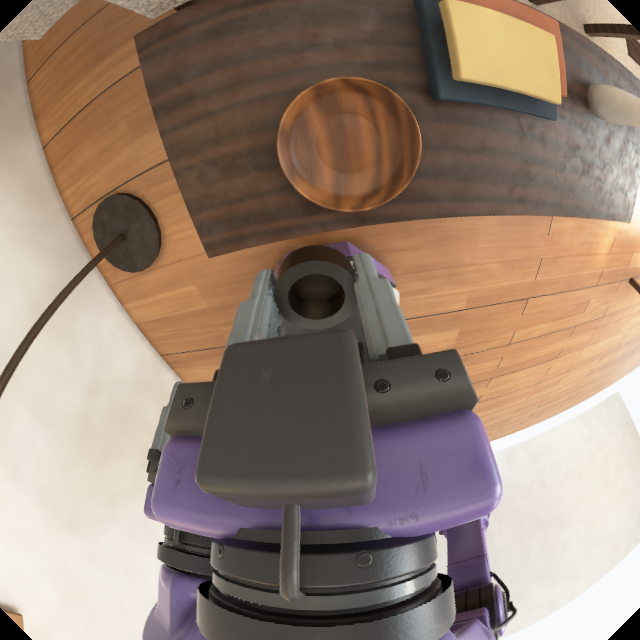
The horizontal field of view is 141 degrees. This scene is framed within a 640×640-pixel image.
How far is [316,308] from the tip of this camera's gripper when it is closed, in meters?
0.018

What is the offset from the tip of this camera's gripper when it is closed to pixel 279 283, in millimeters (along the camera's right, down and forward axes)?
(-19, 5, -21)

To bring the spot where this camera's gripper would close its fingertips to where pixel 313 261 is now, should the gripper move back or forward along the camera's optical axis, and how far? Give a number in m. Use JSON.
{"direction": "back", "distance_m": 0.029}

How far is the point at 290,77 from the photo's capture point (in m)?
0.272

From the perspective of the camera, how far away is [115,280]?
0.957 metres

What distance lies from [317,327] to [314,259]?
0.152 ft

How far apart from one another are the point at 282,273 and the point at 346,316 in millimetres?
46

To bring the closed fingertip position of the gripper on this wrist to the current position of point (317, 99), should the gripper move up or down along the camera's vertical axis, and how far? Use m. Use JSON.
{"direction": "up", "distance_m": 0.304}

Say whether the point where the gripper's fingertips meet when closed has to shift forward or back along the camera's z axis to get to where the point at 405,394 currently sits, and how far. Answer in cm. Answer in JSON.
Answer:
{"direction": "back", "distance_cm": 9.2}

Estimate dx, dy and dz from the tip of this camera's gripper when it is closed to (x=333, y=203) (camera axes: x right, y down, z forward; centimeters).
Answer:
(2.4, -16.5, 23.5)

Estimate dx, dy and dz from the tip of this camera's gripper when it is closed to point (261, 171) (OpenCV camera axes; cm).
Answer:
(-9.6, -22.6, 22.4)

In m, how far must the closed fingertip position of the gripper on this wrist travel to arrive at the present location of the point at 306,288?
0.009

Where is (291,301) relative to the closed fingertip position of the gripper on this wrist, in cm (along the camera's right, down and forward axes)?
(-1.4, 1.3, -0.5)

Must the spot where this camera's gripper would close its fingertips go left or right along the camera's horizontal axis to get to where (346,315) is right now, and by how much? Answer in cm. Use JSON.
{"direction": "right", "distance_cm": 1.8}

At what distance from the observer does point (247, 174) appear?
0.382 meters

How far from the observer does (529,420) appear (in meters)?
2.573

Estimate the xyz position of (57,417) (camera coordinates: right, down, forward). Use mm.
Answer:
(-998, 371, 569)

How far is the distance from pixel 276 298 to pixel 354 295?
43 mm

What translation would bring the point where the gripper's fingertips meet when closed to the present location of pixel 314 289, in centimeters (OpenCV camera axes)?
(-0.1, 0.5, 0.5)

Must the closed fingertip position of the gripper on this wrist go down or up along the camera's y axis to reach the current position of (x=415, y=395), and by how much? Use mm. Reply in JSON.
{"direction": "down", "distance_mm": 44}
